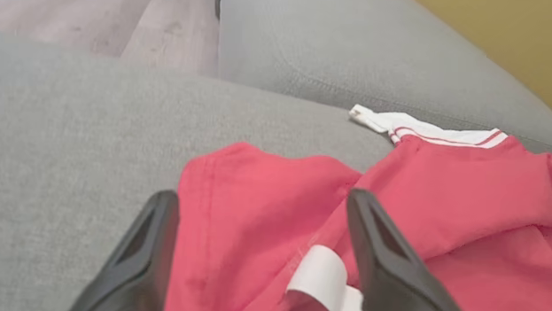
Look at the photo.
Of the spot at pixel x=146, y=242 and the spot at pixel x=64, y=287, which lies nearer to the camera? -> the spot at pixel x=146, y=242
Distance of the spot at pixel x=540, y=23 from the lens? A rough figure will do. -> approx. 940 millimetres
What is the distance between the spot at pixel x=540, y=23 and the spot at pixel x=21, y=291, measured point to point? A rough figure will do. -> approx. 1075 millimetres
Is the spot at pixel x=177, y=89 more than 700 millimetres from where the picture was taken? -> no
Is the distance from the camera to the spot at pixel x=21, y=291 smaller than the distance from the camera to the spot at pixel x=214, y=17? -> yes
